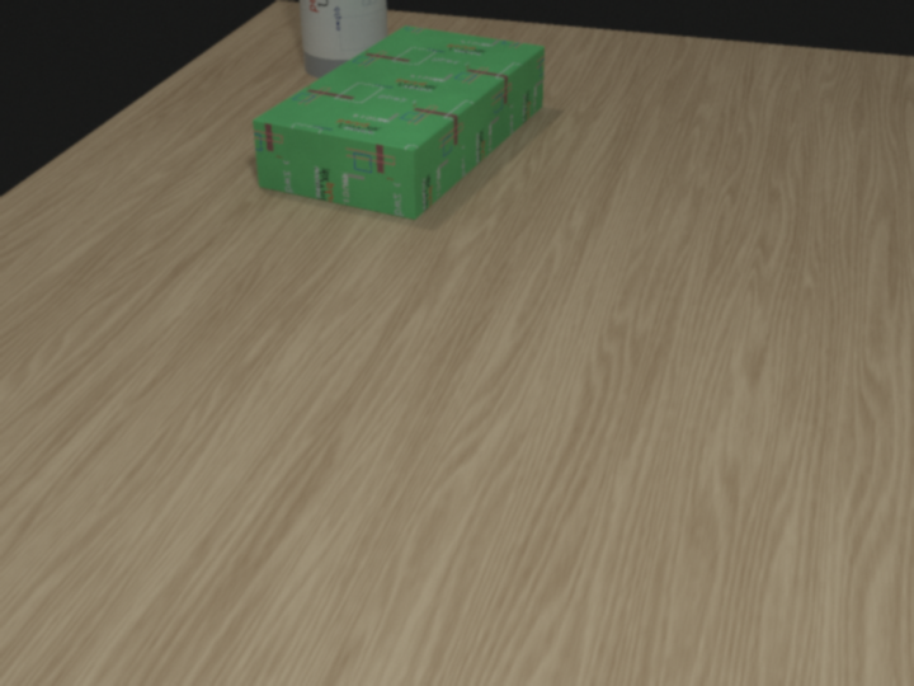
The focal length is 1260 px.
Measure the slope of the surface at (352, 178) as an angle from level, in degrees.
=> 90
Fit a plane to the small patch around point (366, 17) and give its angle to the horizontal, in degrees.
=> 90
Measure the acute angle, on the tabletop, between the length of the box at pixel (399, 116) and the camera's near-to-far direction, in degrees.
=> 26
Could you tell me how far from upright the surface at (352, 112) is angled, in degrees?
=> 90
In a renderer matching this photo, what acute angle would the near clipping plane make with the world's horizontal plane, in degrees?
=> 58
